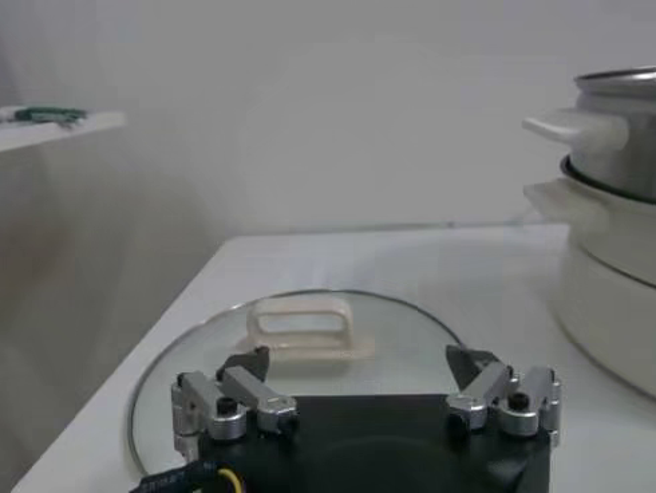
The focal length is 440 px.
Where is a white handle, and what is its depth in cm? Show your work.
Position in the image: (595, 133)
Edge pixels: (524, 121), (627, 138)
Span in pixels = √((627 - 524)² + (138 - 121)²) = 104 px
True span ≈ 7.6 cm
Distance = focal length × true span / span in pixels = 440 × 7.6 / 104 = 32.2 cm
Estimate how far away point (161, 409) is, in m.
0.34
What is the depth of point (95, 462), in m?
0.30
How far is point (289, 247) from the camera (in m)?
0.65
